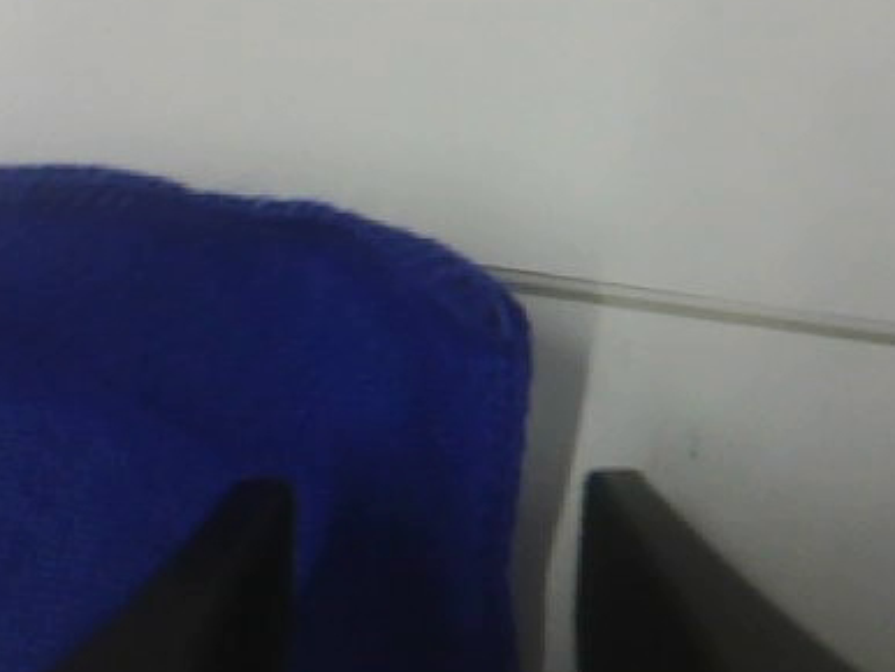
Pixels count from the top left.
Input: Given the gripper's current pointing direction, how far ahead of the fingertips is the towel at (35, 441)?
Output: About 3.7 centimetres.
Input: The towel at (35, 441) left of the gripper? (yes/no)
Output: Yes.
